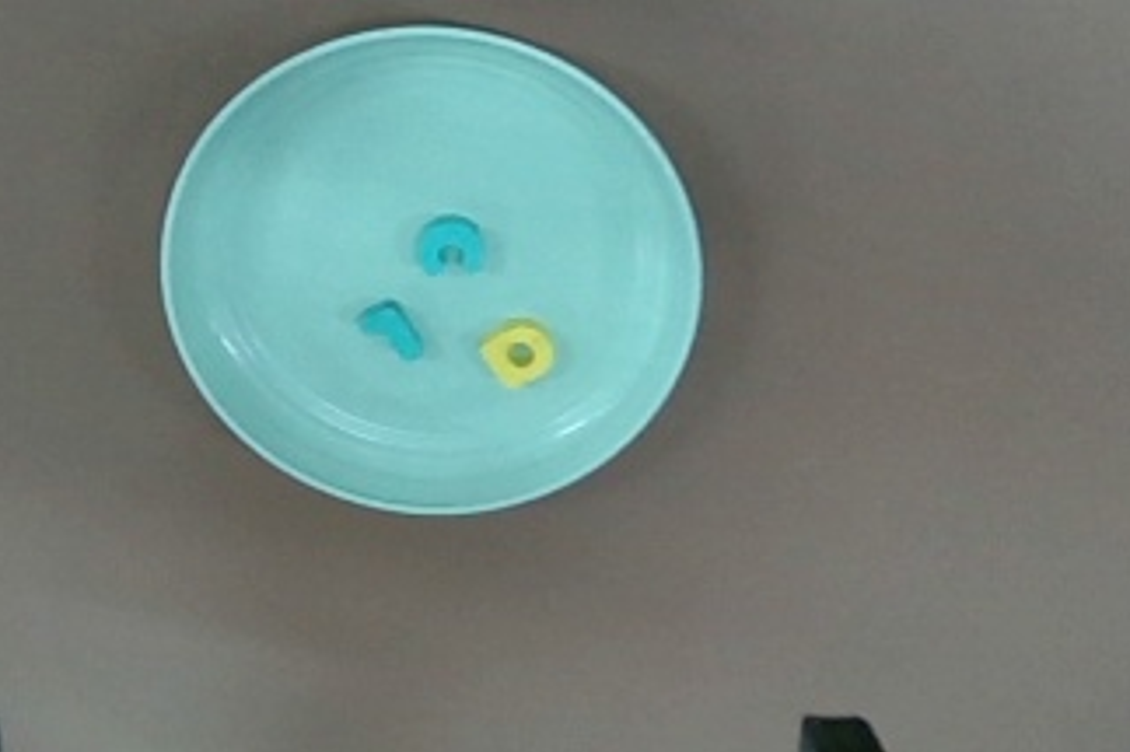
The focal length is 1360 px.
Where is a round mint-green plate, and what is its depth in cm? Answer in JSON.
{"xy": [383, 134], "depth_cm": 49.8}
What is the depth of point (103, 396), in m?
0.551
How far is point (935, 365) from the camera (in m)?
0.536
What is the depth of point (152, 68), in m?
0.494
